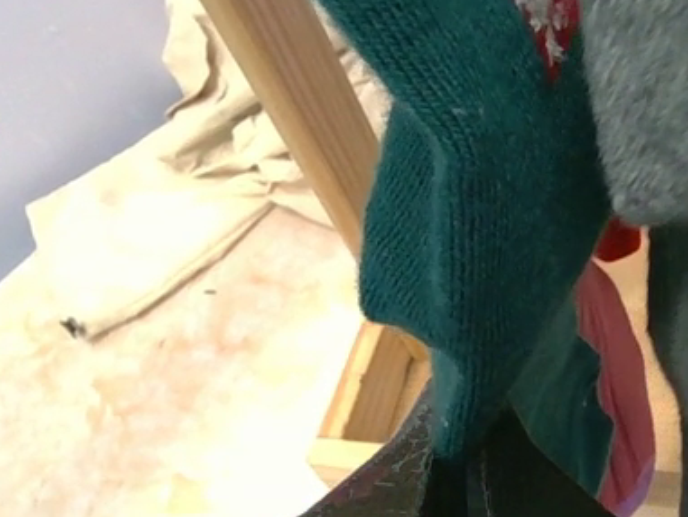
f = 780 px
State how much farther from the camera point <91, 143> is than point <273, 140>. 6.1 in
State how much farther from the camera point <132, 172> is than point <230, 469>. 9.9 in
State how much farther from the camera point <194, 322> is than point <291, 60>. 10.3 in
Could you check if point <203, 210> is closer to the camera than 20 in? no
